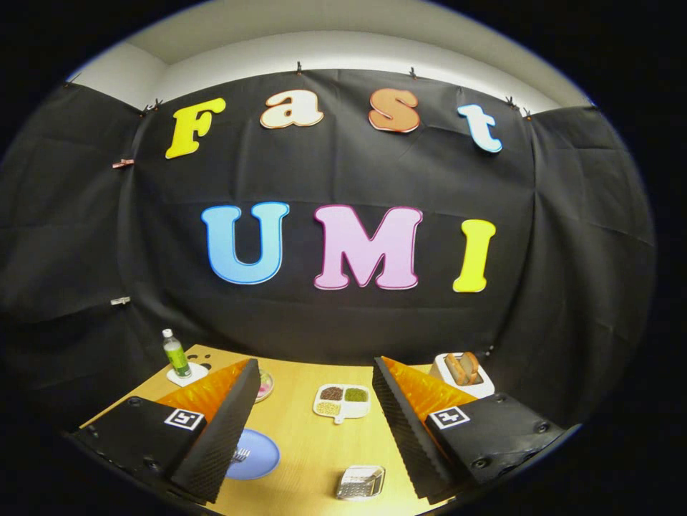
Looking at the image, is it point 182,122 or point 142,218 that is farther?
point 142,218

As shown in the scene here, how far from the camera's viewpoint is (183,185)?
0.693 m

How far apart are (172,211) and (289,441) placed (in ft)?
3.133

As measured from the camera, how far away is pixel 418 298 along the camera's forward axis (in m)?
0.813

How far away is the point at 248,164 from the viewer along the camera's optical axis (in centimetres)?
69.3

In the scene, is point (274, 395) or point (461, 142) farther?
point (461, 142)

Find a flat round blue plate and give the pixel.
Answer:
(257, 454)

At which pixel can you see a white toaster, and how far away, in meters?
(461,373), 0.430 meters

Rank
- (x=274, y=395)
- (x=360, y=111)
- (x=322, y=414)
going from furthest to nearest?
(x=360, y=111) → (x=274, y=395) → (x=322, y=414)

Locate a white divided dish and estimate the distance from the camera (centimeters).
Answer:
(343,401), 55.7 centimeters

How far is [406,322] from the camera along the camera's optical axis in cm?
83.1

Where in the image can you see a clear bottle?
(174, 354)

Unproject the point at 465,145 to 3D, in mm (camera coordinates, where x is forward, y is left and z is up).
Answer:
(698, -468, 485)

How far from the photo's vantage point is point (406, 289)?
0.804 metres

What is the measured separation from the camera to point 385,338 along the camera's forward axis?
2.762ft

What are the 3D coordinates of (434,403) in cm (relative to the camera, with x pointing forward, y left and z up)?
(8.1, -4.4, -7.4)

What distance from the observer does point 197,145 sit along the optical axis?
66.1 cm

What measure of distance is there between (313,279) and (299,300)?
10.1 cm

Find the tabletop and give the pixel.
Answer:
(307,445)

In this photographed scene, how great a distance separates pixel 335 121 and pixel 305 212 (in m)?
0.386

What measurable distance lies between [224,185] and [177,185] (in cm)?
22.1

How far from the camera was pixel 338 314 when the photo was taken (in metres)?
0.815
